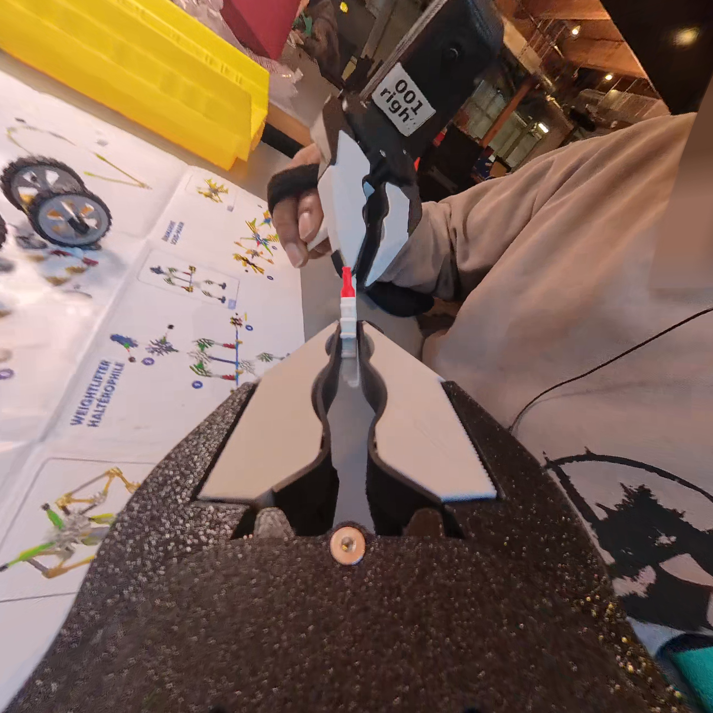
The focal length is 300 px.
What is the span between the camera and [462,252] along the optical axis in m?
0.405

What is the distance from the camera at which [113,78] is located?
34.2 centimetres

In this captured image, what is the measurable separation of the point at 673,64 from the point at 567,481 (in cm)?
531.7

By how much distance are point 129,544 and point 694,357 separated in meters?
0.282

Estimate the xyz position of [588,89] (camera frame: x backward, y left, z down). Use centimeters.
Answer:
(-476.3, -369.2, -425.4)

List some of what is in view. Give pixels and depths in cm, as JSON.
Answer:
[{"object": "short red rod", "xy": [346, 283], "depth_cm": 13.2}, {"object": "small white construction-toy assembly", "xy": [348, 312], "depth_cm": 12.6}]

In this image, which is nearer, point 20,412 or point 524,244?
point 20,412

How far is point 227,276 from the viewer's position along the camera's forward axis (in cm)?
29.0

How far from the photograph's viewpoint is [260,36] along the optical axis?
74.1 cm

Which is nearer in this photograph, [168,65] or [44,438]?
[44,438]

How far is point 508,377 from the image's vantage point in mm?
267

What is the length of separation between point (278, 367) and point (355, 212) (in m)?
0.103

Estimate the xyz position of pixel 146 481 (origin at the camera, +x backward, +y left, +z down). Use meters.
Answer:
(-0.068, 0.047, 0.028)

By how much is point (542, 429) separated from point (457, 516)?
21.1cm

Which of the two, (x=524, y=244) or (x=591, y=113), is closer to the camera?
(x=524, y=244)

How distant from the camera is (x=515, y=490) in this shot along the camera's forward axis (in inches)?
2.58

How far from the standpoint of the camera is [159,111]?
367mm

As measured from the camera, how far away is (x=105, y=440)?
160mm
